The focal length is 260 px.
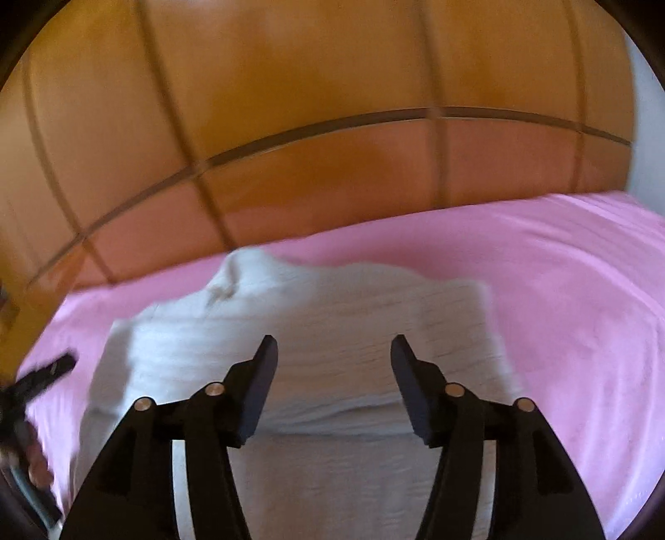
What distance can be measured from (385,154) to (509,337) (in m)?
0.301

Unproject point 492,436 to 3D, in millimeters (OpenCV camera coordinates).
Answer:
(52, 53, 62)

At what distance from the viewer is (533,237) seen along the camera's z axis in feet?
0.933

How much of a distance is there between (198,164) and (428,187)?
0.372m

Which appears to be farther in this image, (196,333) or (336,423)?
(196,333)

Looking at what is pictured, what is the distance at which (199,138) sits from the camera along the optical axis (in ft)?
1.021

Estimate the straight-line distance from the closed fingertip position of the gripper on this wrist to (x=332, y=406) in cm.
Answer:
5.7

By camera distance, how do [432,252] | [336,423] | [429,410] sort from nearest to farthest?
[429,410] → [336,423] → [432,252]

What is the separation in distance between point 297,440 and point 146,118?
0.465 m

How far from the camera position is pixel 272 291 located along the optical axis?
0.263 metres

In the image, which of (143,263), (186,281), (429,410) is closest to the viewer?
(429,410)

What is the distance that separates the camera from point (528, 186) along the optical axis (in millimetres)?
379

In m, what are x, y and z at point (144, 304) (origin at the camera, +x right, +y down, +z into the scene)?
(-0.328, 0.045, 0.354)

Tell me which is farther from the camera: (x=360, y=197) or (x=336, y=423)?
(x=360, y=197)

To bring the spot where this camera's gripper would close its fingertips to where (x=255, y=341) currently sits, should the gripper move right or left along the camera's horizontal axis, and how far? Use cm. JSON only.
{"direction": "left", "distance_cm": 7.2}

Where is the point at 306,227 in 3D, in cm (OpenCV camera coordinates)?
(-4.9, -8.5, 42.9)

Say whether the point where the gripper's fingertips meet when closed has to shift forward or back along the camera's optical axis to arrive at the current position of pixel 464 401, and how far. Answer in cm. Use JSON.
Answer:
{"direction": "back", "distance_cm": 5.9}

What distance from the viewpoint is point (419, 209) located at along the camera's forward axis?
41.7 centimetres

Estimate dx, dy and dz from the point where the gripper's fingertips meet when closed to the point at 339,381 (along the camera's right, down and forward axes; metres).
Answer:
(0.001, 0.037, 0.044)

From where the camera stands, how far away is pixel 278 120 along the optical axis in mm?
311

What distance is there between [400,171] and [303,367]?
32.3 centimetres

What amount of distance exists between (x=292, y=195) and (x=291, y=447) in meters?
0.349

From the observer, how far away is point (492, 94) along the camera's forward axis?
27.1 centimetres

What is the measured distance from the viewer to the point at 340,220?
42.5 centimetres

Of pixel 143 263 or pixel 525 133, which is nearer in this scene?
pixel 525 133

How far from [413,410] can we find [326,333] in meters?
0.131

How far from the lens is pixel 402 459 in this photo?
4.93 inches
